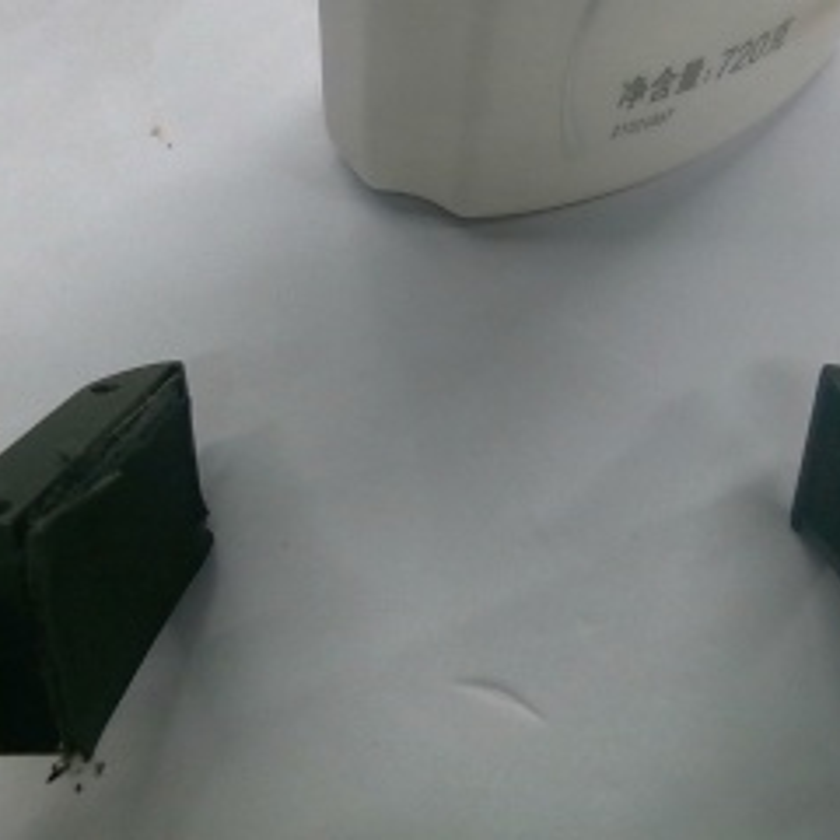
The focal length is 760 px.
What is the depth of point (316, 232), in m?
0.123
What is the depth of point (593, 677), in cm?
9.6
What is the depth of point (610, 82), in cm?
10.0
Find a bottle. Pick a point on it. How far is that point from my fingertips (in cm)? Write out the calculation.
Where the fingertips would meet: pixel (519, 434), depth ≈ 11.2 cm
Bottle: pixel (516, 106), depth ≈ 10.0 cm
Forward = object depth - fingertip depth = 10.0 - 11.2 = -1.2 cm
Right of the fingertips ≈ -0.1 cm
Down from the fingertips ≈ -4.4 cm
Distance = sqrt(forward^2 + right^2 + down^2) = sqrt((-1.2)^2 + (-0.1)^2 + (-4.4)^2) = 4.6 cm
